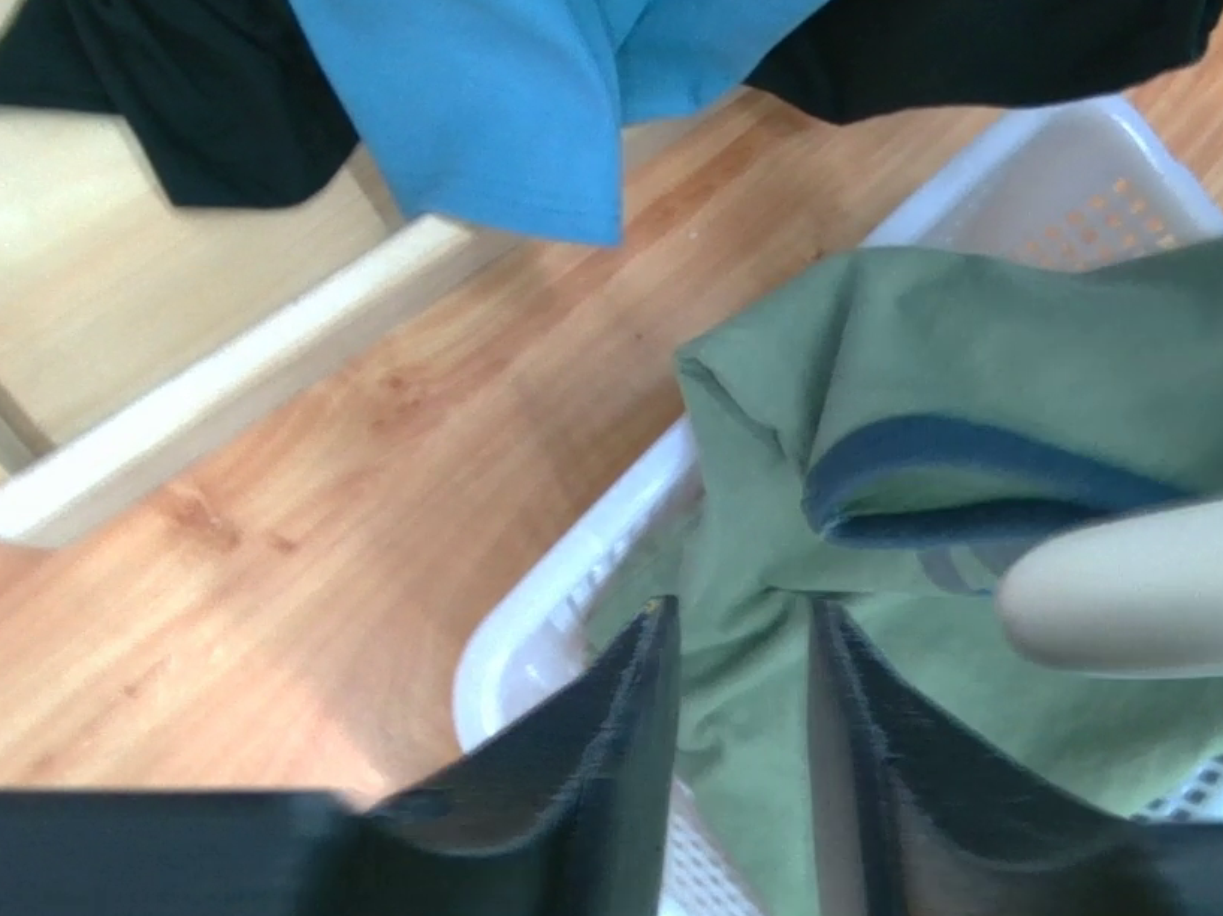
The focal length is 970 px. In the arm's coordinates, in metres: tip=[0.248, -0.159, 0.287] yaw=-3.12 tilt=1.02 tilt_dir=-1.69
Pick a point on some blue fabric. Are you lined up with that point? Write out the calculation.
Blue fabric: pixel (498, 54)
Spot straight below the gripper: (596, 623)
Error right in the picture ≈ -0.049 m
Error up in the picture ≈ 0.198 m
Picture right, in the arm's axes = (cos(yaw), sin(yaw)) = (cos(-3.12), sin(-3.12)) = (-1.000, -0.022)
Picture up, in the arm's axes = (-sin(yaw), cos(yaw)) = (0.022, -1.000)
Move = error right · picture right + error up · picture up = -0.049 · (-1.000, -0.022) + 0.198 · (0.022, -1.000) = (0.053, -0.197) m
Target = tip + move = (0.248, -0.159) + (0.053, -0.197) = (0.301, -0.356) m
Length of the move = √(0.053² + (-0.197)²) = 0.204 m
Lined up (within 0.02 m)? 0.204 ≥ 0.02, so no
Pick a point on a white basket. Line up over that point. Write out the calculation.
White basket: pixel (1063, 196)
Spot straight below the gripper: (596, 623)
Error right in the picture ≈ 0.185 m
Error up in the picture ≈ 0.183 m
Picture right, in the arm's axes = (cos(yaw), sin(yaw)) = (cos(-3.12), sin(-3.12)) = (-1.000, -0.022)
Picture up, in the arm's axes = (-sin(yaw), cos(yaw)) = (0.022, -1.000)
Move = error right · picture right + error up · picture up = 0.185 · (-1.000, -0.022) + 0.183 · (0.022, -1.000) = (-0.181, -0.187) m
Target = tip + move = (0.248, -0.159) + (-0.181, -0.187) = (0.067, -0.346) m
Length of the move = √((-0.181)² + (-0.187)²) = 0.260 m
Lined up already (within 0.02 m)? 0.260 ≥ 0.02, so no
